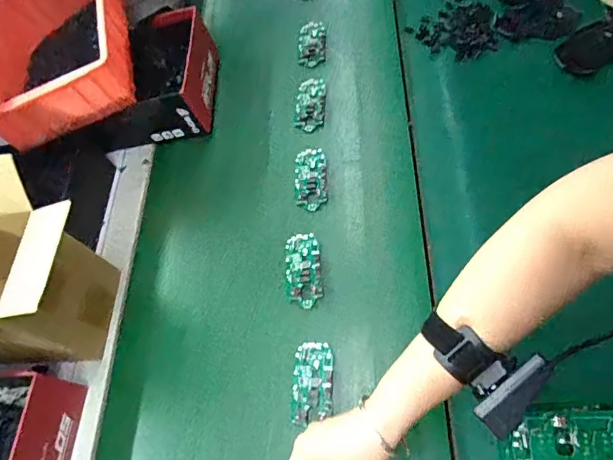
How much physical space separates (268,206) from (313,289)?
0.140 metres

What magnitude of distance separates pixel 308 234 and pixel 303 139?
159 mm

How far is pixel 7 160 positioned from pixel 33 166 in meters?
0.214

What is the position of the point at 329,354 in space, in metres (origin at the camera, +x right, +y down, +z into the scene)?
(0.027, 0.144, 0.538)

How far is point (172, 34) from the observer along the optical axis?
2.453 feet

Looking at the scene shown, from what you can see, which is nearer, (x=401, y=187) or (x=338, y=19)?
(x=401, y=187)

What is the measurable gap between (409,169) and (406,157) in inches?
0.72

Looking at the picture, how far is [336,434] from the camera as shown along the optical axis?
0.395 metres

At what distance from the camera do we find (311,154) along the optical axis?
2.202 feet

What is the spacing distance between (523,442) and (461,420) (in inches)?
5.37

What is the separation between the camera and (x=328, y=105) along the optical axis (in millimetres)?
702

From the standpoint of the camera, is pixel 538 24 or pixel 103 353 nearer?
pixel 103 353

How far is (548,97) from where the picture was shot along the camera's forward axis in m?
0.720

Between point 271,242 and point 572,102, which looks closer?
point 271,242

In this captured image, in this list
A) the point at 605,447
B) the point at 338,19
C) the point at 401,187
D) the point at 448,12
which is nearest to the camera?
the point at 605,447

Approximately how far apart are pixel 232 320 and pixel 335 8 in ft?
1.942

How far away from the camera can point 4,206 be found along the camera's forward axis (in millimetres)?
494

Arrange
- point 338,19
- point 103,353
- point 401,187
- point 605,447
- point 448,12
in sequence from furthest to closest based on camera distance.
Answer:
point 338,19 > point 448,12 > point 401,187 > point 103,353 > point 605,447

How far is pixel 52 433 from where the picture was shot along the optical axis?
525 mm

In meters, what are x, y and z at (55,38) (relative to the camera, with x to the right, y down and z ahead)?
(-0.411, -0.314, 0.763)

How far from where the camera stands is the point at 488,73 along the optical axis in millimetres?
707

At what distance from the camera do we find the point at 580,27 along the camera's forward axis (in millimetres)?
680

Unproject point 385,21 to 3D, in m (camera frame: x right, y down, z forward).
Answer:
(0.139, -0.366, 0.818)
